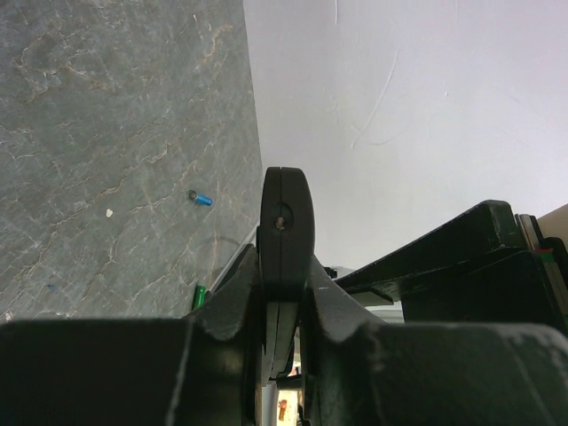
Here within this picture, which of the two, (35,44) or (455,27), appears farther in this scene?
(455,27)

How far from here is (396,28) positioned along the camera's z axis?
62.7 centimetres

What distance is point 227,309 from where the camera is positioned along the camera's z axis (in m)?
0.085

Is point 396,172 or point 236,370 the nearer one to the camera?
point 236,370

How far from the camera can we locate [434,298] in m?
0.178

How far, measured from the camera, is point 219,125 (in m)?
0.492

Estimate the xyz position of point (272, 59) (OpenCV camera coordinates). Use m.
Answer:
(-0.032, -0.298, 0.672)

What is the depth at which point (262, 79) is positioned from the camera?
27.01 inches

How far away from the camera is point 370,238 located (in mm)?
785

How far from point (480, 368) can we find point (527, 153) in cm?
79.3

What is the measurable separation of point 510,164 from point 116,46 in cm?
70.8

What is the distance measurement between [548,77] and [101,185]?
0.741 metres

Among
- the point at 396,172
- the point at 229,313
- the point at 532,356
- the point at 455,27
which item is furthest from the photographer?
the point at 396,172

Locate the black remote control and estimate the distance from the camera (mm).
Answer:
(286, 222), 88 mm

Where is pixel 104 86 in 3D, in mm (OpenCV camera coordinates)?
(-142, -97, 264)

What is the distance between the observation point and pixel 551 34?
0.596 m

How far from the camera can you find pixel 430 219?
0.747m

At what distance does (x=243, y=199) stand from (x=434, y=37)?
45.1cm
